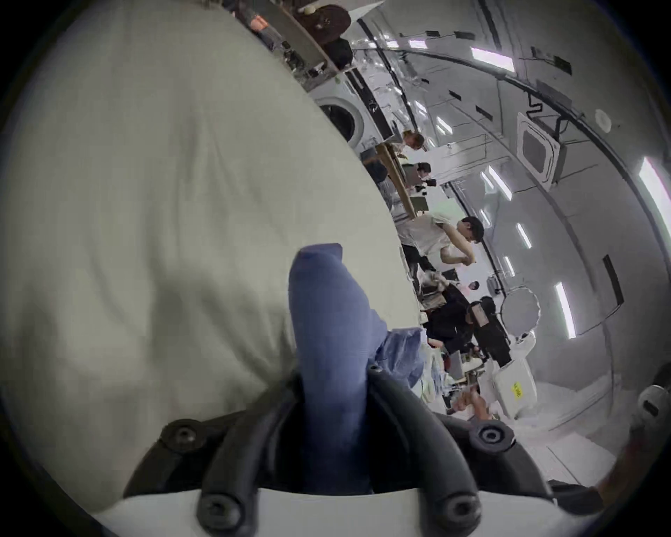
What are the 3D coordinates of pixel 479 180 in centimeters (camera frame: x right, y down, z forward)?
(545.7, -338.2, 578.6)

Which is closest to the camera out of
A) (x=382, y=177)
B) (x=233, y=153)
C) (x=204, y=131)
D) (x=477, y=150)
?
(x=204, y=131)

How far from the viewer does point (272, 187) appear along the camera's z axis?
215 mm

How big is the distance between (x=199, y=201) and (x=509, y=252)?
7614mm

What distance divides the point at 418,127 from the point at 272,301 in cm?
891.6

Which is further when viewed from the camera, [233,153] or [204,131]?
[233,153]

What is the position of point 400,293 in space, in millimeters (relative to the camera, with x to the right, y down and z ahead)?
(231, 88, 683)

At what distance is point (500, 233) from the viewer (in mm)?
5276

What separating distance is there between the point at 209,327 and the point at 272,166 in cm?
20.3

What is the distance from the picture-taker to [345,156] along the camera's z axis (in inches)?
26.63

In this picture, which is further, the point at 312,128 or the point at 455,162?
the point at 455,162

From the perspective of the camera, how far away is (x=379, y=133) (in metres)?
1.170

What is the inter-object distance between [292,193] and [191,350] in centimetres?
22.0

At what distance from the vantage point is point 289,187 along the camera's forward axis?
0.812ft

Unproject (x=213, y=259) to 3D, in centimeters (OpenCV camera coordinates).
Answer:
(-9.0, -0.7, 12.8)

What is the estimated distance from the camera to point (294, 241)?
0.224 m

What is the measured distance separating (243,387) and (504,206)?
773.9 centimetres

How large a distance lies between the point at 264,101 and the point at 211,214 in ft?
0.907

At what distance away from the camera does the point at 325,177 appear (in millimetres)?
385

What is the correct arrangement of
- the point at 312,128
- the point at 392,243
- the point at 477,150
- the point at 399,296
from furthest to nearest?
the point at 477,150, the point at 392,243, the point at 399,296, the point at 312,128

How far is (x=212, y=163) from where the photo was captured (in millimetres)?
141

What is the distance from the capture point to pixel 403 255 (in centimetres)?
110.9

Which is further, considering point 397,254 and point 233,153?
point 397,254
